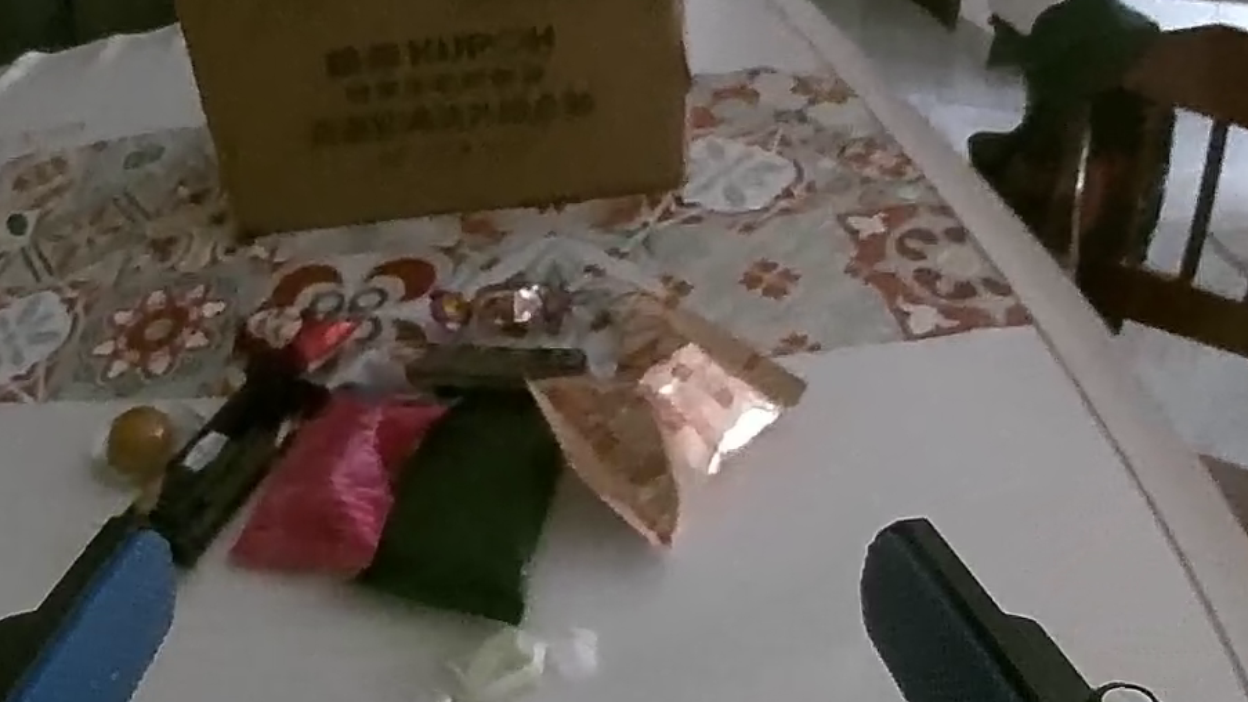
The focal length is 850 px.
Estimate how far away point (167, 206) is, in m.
0.466
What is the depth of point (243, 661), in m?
0.221
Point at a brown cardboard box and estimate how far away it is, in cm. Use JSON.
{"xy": [463, 39], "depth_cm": 36.4}
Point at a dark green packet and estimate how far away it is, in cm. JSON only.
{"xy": [471, 506], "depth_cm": 25.1}
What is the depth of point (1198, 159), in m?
1.786
